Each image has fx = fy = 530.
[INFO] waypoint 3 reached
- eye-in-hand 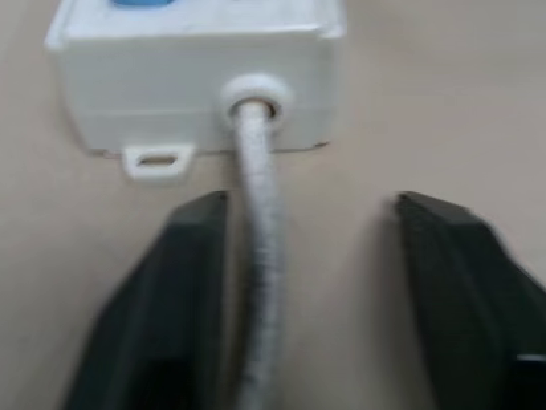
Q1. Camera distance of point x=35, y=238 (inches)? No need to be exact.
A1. 4 in.

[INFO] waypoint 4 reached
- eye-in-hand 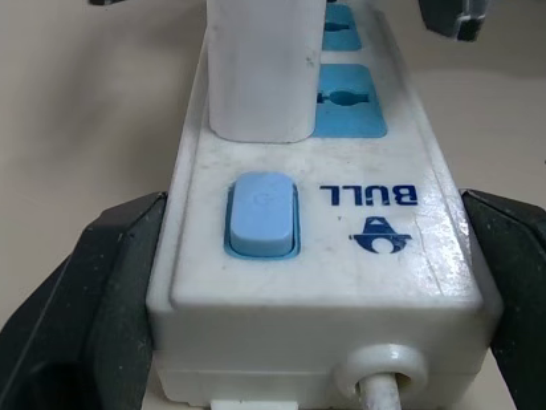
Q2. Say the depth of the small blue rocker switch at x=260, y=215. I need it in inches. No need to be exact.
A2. 4 in.

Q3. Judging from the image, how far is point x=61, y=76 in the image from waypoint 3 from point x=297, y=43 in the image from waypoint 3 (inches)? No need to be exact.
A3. 2 in.

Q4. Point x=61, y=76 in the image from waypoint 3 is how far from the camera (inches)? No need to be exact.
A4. 4 in.

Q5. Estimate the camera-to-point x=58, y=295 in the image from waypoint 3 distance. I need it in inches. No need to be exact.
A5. 4 in.

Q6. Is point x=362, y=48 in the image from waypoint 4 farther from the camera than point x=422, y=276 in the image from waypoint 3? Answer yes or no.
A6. Yes.

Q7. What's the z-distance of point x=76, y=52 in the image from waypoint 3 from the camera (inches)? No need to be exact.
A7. 4 in.

